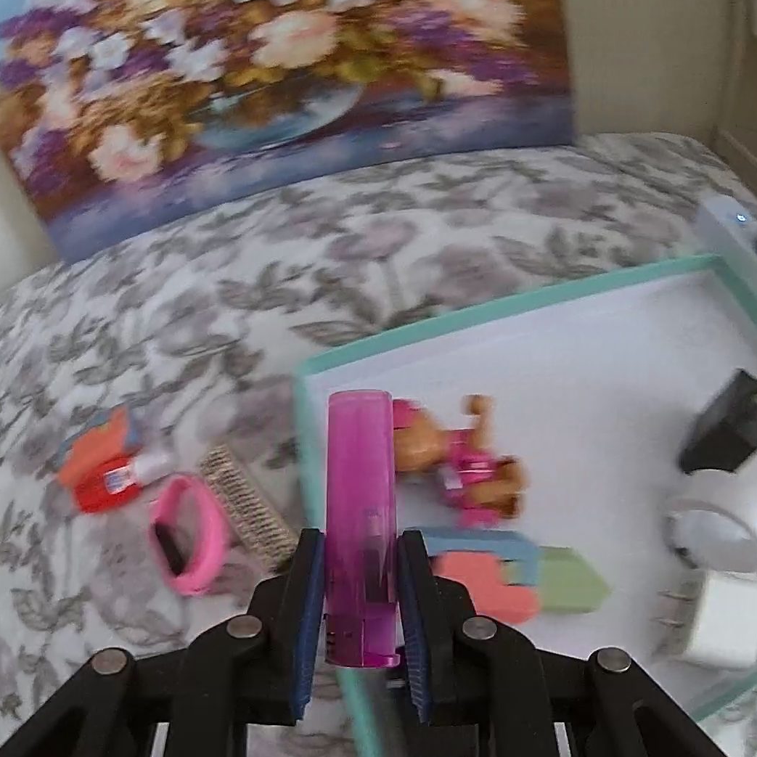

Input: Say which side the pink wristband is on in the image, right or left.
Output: left
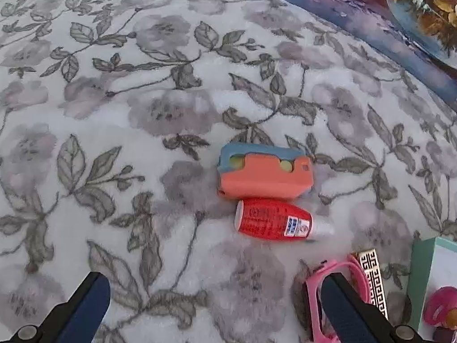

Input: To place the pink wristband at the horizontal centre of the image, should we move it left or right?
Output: left
